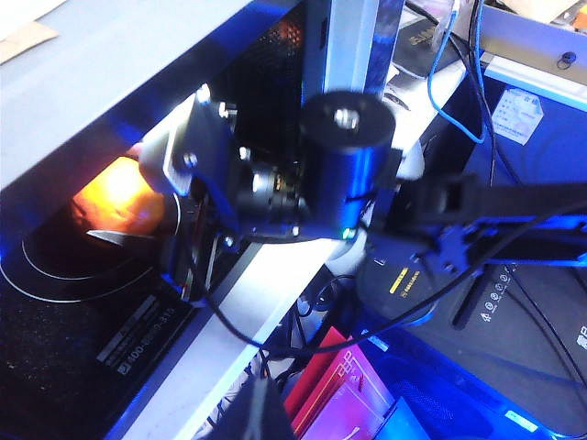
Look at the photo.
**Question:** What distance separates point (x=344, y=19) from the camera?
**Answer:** About 0.328 m.

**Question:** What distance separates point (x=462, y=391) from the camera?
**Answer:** About 0.650 m.

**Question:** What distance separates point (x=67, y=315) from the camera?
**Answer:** About 0.334 m.

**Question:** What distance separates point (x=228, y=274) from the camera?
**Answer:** About 0.376 m.

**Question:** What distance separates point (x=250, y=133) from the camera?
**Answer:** About 0.419 m.

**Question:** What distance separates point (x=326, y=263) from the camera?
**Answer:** About 0.716 m.

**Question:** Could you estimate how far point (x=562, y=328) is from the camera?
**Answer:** About 0.656 m.

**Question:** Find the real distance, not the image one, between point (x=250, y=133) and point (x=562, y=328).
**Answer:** roughly 0.579 m

